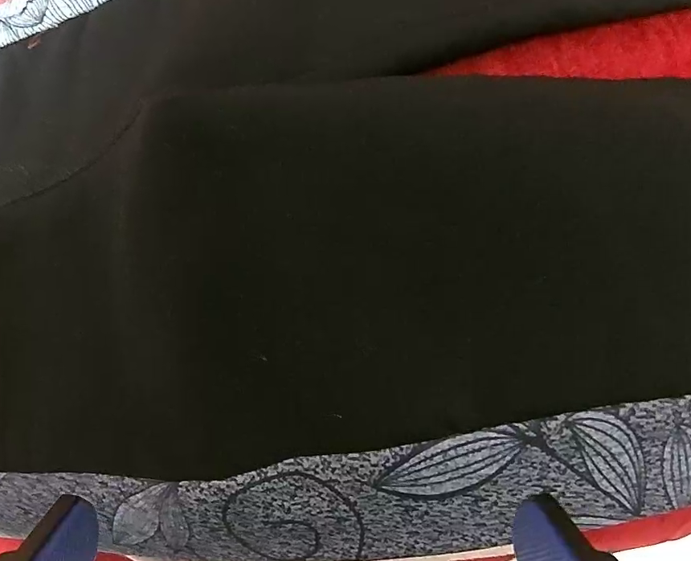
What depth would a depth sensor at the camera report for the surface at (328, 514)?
It's roughly 17.1 cm from the lens.
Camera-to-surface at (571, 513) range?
Roughly 16.2 cm from the viewpoint.
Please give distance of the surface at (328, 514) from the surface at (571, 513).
The distance is about 9.6 cm.
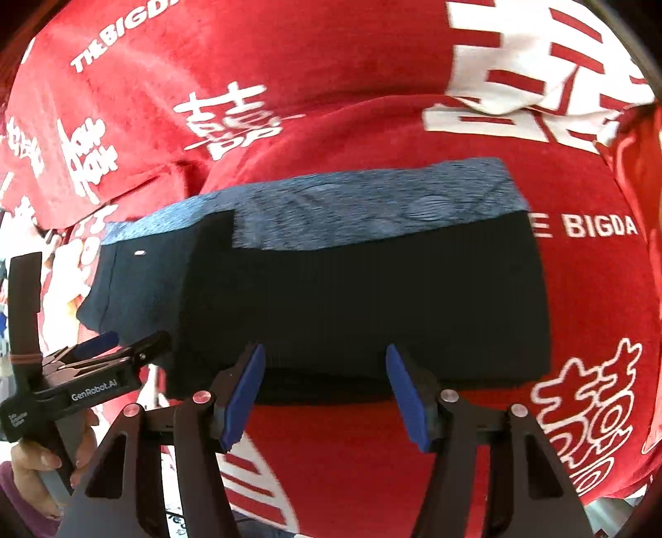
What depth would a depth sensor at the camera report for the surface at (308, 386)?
It's roughly 16.9 cm from the lens.
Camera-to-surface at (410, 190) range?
Roughly 16.6 cm from the viewpoint.
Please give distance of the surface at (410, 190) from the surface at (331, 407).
The distance is about 16.9 cm.
